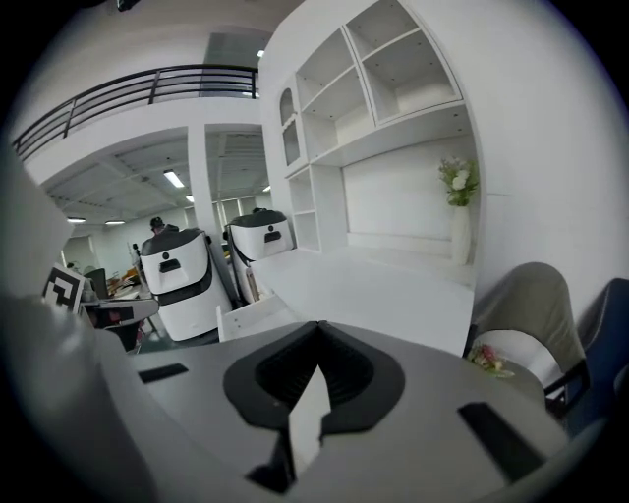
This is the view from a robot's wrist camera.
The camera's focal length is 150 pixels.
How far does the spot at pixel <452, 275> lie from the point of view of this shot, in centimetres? Approx. 38.8cm.
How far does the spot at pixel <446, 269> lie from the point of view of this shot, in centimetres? Approx. 42.8cm.
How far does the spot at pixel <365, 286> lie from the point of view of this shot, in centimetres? Approx. 45.3cm.
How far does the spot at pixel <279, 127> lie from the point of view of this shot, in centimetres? Approx. 81.9cm.
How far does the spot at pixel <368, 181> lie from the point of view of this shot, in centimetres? Approx. 75.2cm.
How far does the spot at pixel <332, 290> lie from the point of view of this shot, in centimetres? Approx. 46.0cm.
